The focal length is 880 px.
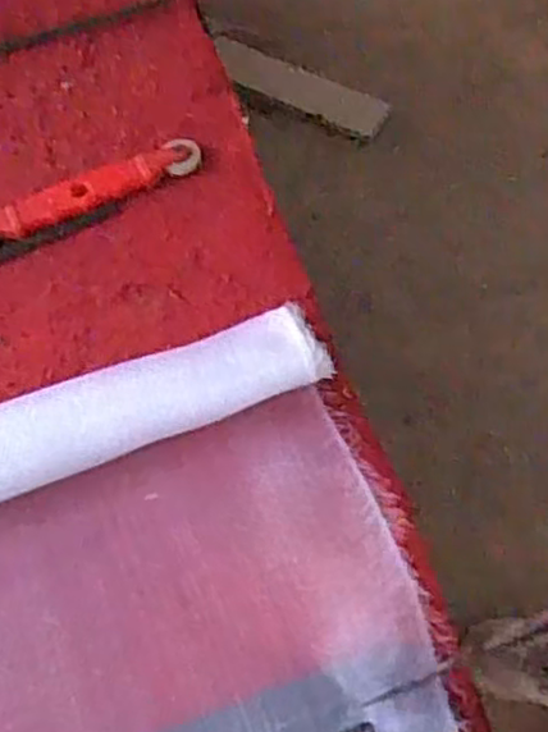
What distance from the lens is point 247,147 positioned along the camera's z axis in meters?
0.717

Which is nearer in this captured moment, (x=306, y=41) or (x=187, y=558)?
(x=187, y=558)

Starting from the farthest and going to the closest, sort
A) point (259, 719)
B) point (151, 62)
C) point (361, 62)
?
point (361, 62) → point (151, 62) → point (259, 719)

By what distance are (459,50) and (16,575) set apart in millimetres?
1784

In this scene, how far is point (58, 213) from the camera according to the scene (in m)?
0.687

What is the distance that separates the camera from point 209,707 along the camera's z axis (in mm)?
531

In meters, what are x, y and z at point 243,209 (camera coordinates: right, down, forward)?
(-0.024, -0.125, 0.698)

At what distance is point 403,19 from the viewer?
1998 millimetres

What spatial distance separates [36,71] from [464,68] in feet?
4.821

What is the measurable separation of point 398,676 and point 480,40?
1.819 m

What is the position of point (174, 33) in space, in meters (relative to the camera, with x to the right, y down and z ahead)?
(-0.089, -0.296, 0.769)

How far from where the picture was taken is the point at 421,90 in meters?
2.043

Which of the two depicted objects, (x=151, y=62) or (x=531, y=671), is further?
(x=151, y=62)

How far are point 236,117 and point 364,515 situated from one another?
0.357 m

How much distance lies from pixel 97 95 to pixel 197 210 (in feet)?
0.495

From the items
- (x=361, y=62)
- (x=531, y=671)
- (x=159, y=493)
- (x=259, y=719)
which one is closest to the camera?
(x=531, y=671)

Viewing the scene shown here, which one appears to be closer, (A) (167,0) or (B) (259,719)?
(B) (259,719)

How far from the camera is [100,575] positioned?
57.6 cm

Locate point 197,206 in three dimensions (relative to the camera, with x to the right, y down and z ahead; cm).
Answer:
(-6.0, -12.6, 69.1)

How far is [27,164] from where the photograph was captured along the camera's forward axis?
730mm

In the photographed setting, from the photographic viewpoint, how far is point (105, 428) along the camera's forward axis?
0.574 metres

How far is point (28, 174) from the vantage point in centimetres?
72.8

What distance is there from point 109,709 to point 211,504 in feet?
0.433
